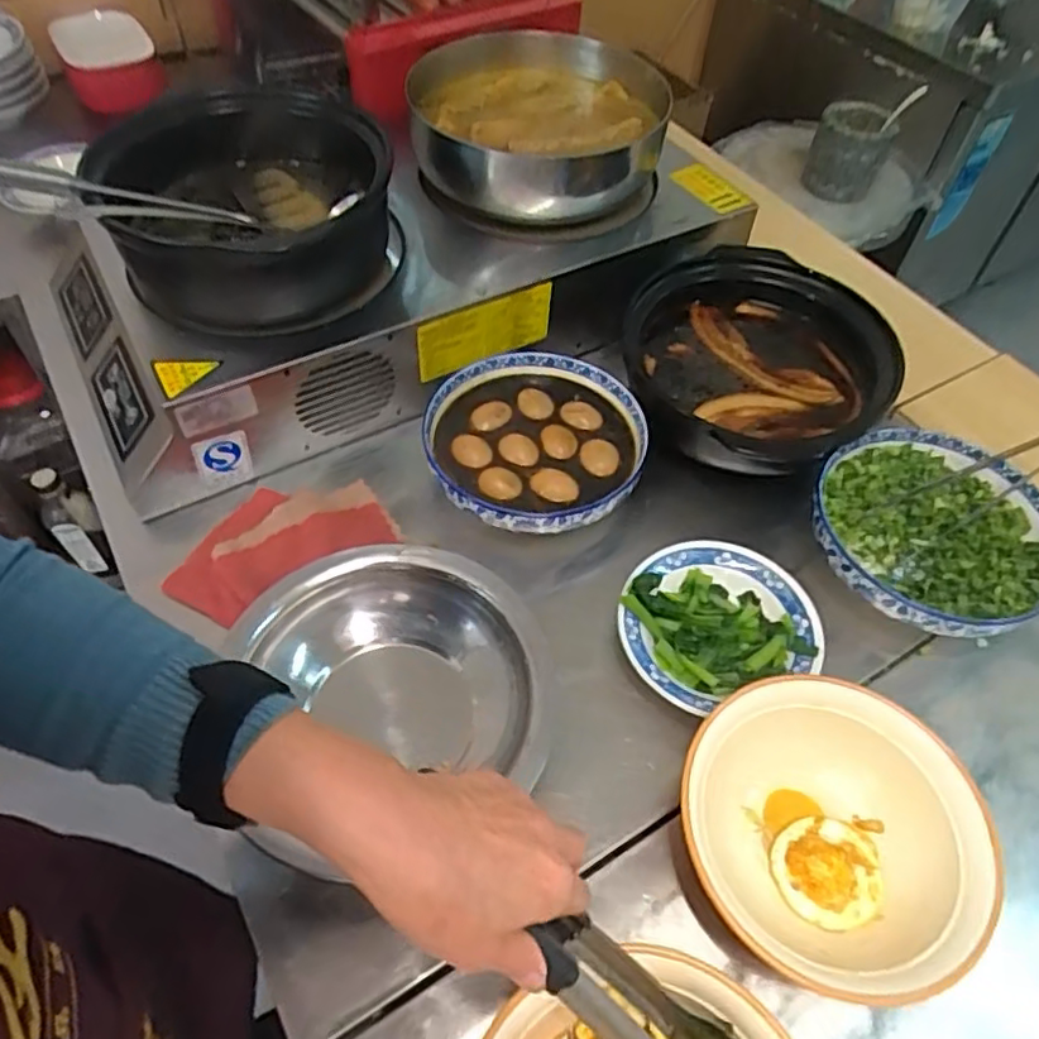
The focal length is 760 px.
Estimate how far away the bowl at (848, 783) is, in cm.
55.7
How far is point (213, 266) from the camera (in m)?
0.718
